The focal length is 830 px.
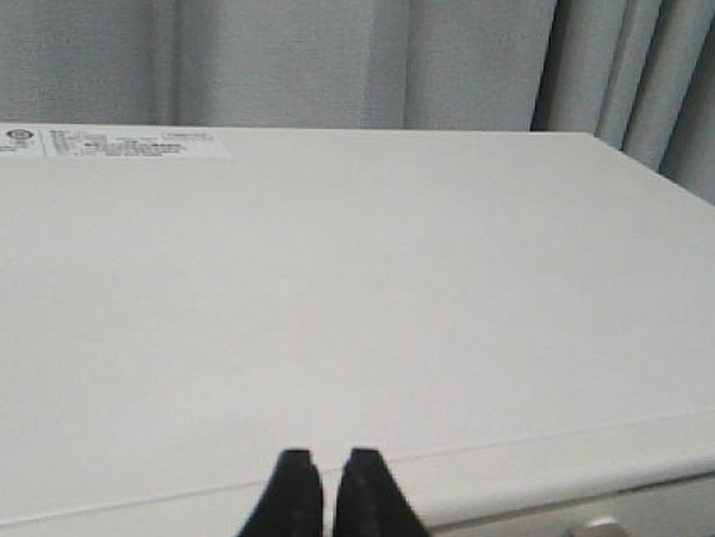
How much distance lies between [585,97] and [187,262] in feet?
1.168

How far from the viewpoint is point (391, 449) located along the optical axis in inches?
6.56

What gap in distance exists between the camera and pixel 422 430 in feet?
0.571

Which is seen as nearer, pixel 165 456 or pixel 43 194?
pixel 165 456

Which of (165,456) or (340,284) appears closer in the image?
(165,456)

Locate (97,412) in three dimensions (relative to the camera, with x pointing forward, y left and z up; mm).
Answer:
(162, 51, -28)

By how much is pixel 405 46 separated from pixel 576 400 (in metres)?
0.295

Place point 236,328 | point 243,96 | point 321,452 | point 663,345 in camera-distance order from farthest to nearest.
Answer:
point 243,96
point 663,345
point 236,328
point 321,452

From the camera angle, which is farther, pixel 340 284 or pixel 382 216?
pixel 382 216

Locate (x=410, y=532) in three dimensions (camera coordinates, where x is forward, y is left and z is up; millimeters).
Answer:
(89, -6, -28)

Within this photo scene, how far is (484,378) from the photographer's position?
0.642 ft

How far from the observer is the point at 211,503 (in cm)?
14.6

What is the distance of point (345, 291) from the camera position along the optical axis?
222 mm

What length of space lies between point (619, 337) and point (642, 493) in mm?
52

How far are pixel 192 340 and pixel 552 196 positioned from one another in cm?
17.2

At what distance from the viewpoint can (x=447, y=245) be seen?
259 mm

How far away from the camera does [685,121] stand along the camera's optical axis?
0.579 m

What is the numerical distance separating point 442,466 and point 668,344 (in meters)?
0.091

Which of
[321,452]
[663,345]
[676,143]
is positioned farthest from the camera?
[676,143]

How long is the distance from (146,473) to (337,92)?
12.36 inches

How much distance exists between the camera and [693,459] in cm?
18.6

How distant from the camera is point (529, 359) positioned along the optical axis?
0.678ft

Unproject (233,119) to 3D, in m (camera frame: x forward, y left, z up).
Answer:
(0.432, 0.064, 0.077)
